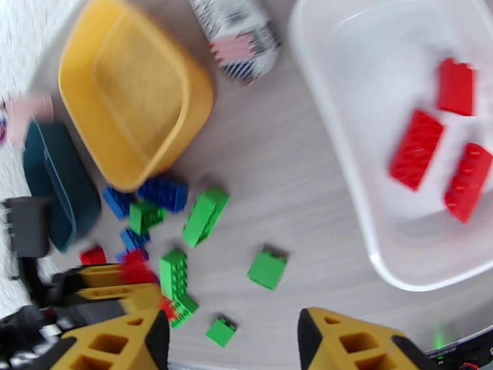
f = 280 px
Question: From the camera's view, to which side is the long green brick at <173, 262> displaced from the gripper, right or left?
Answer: left

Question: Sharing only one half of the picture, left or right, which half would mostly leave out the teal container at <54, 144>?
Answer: right

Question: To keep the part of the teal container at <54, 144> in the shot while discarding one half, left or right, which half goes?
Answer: right

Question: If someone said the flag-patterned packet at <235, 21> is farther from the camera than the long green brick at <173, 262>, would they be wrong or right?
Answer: wrong

